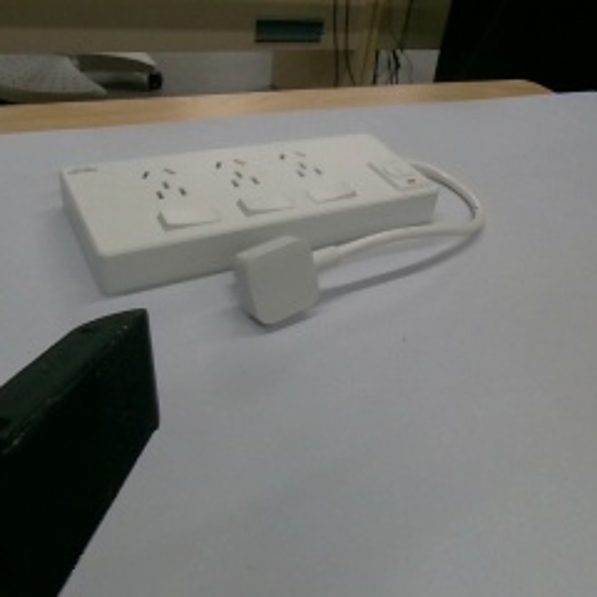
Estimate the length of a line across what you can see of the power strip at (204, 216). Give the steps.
Physical size: about 21.3 cm
Endpoints: (77, 232), (435, 188)
Size in pixels = sqrt((435 - 77)^2 + (232 - 188)^2) = 361 px
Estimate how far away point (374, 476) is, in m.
0.212
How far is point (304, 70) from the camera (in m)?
2.029
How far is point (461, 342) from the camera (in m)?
0.281
